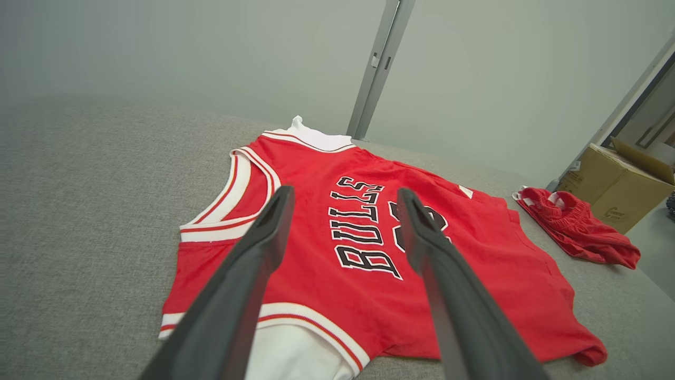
Depth estimate for the cardboard box at pixel x=616, y=190, please. Tell me briefly. 89.4 centimeters, roughly.
Of the surface at x=138, y=118 and the surface at x=93, y=32, which is a longer way from the camera? Tell me briefly. The surface at x=93, y=32.
how far away is the surface at x=208, y=168 from the camera in this shot
Tell me briefly. Estimated at 29.0 centimeters.
Quick sanity check: the surface at x=584, y=195 more than 40 centimeters out from the camera? yes
